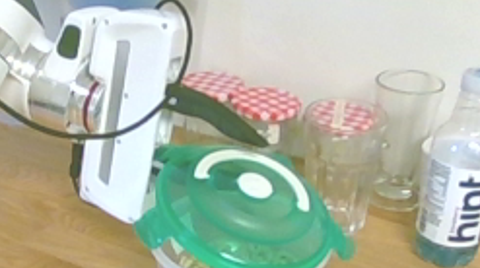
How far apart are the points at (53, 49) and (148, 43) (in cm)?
11.0
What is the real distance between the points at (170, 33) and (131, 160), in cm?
12.6
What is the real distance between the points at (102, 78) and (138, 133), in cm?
6.0
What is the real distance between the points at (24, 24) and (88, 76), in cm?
7.4
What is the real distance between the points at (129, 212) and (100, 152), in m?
0.06
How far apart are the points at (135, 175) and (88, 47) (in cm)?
12.5
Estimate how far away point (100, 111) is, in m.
0.71
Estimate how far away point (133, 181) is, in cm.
71.8
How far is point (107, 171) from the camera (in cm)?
73.1
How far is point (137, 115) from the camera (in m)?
0.69
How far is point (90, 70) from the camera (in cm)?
69.0
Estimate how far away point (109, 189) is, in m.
0.73
